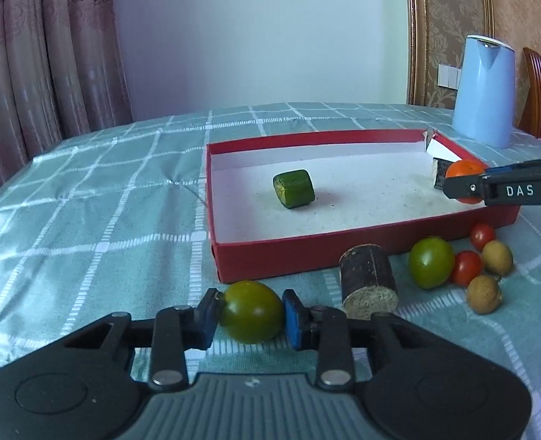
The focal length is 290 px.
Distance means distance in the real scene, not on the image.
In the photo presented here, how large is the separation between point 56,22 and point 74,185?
2.618 feet

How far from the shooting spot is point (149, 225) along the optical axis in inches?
9.52

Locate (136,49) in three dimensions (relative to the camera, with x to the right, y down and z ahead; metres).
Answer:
(-0.581, -0.764, 1.008)

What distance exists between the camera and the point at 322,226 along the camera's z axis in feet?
0.773

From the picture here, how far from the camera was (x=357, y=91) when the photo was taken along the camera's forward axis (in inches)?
41.97

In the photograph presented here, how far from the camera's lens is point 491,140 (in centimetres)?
45.3

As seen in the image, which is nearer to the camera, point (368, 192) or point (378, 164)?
point (368, 192)

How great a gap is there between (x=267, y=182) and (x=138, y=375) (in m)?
0.227

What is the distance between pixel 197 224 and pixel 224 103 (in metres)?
1.043

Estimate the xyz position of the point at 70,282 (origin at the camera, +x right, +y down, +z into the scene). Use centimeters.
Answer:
(-15.6, 4.9, 18.2)

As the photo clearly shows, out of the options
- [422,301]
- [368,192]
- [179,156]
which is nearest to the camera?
[422,301]

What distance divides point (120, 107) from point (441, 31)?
4.656 ft

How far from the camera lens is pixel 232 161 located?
0.328m

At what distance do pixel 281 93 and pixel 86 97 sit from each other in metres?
0.823

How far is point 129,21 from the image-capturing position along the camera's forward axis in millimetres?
928

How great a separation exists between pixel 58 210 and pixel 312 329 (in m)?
0.322

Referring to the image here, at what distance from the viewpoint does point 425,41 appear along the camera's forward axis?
0.804 meters

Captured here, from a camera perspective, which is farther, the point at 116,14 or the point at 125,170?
the point at 116,14

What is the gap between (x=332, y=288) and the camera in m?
0.183

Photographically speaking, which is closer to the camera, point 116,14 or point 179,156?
point 179,156

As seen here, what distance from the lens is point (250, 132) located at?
0.458 metres

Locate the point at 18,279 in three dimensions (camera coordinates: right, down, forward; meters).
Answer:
(-0.224, 0.053, 0.178)

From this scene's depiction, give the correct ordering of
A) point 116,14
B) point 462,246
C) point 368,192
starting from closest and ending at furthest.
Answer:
point 462,246, point 368,192, point 116,14
